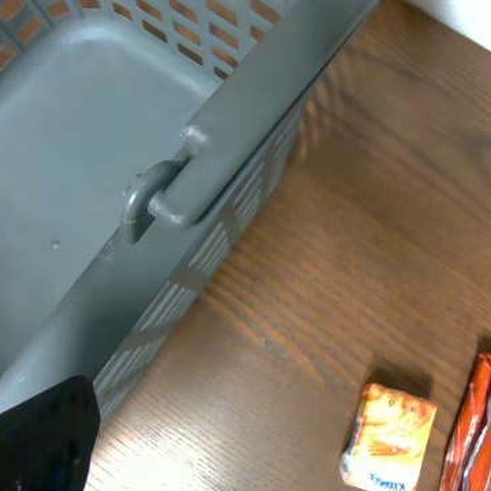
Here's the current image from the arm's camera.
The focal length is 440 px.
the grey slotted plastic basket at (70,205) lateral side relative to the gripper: left
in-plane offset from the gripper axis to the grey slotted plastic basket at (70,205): 0.196 m left / 0.059 m down
